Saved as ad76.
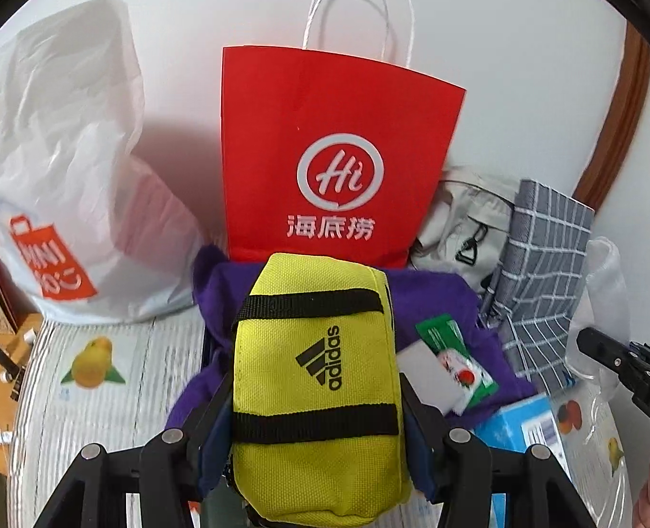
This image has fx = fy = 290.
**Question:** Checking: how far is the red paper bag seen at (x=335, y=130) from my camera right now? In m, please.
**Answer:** 0.25 m

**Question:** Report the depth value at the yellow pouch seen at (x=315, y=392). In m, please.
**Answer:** 0.09 m

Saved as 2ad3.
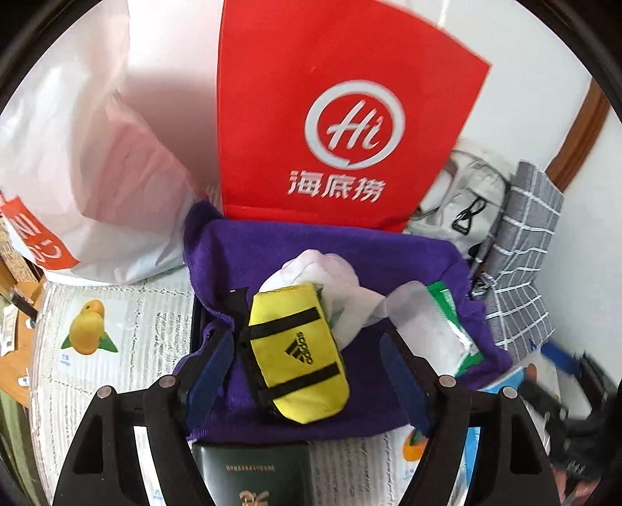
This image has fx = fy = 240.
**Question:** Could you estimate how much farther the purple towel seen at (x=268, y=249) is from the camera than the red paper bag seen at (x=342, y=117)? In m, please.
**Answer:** 0.09 m

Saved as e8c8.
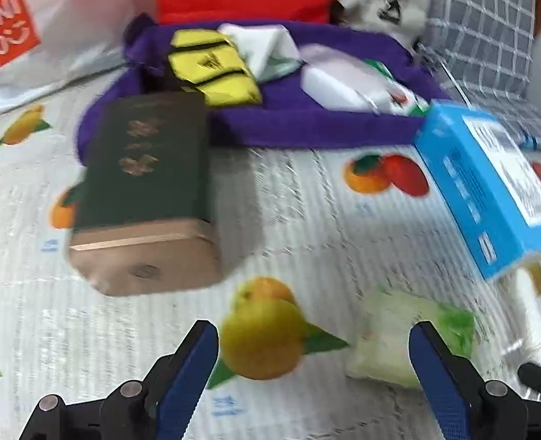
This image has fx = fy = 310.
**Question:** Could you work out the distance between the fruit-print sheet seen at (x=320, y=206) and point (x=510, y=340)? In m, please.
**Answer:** 0.19 m

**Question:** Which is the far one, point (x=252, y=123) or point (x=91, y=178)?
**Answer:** point (x=252, y=123)

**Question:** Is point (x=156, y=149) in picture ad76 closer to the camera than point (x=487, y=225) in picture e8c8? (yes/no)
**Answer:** no

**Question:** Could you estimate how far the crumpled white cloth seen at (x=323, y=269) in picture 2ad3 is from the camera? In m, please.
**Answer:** 0.21 m

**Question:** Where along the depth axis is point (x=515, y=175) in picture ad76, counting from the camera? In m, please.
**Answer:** 0.45 m

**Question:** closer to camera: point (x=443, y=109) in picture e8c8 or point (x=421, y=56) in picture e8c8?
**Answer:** point (x=443, y=109) in picture e8c8

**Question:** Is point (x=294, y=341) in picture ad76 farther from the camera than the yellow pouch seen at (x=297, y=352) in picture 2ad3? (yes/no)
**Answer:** no

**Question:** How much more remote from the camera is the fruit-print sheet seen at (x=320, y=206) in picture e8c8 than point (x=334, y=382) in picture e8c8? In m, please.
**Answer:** 0.07 m

